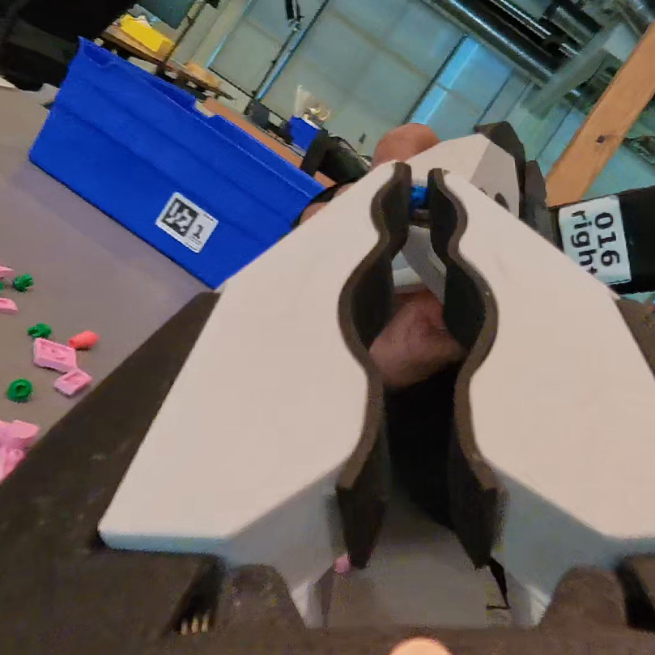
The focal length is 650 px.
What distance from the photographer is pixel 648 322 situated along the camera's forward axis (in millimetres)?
86

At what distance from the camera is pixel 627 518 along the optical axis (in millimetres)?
65

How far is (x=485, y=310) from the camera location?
0.094 meters

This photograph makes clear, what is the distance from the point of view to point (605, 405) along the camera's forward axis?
0.249 ft

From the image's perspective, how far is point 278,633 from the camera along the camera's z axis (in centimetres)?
5.9

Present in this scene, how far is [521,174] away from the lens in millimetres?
245

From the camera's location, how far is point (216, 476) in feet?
0.248
